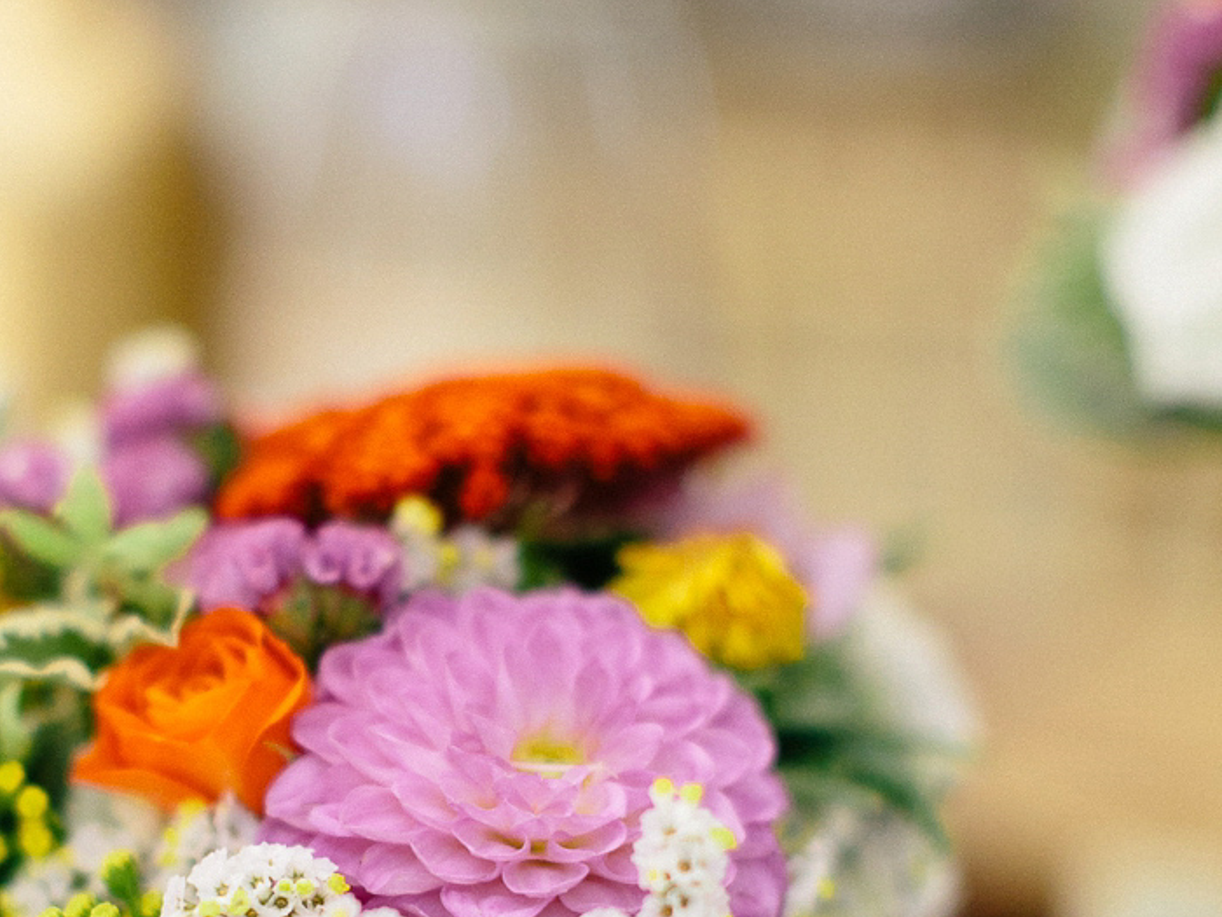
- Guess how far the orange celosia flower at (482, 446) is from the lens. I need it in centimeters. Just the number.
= 52.3
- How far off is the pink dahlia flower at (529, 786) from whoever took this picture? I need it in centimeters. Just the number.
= 49.5
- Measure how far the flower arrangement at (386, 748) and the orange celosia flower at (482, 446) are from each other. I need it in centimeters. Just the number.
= 5.3
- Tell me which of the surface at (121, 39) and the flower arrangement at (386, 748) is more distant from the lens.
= surface at (121, 39)
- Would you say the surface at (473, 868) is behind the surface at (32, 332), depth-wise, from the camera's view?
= No.
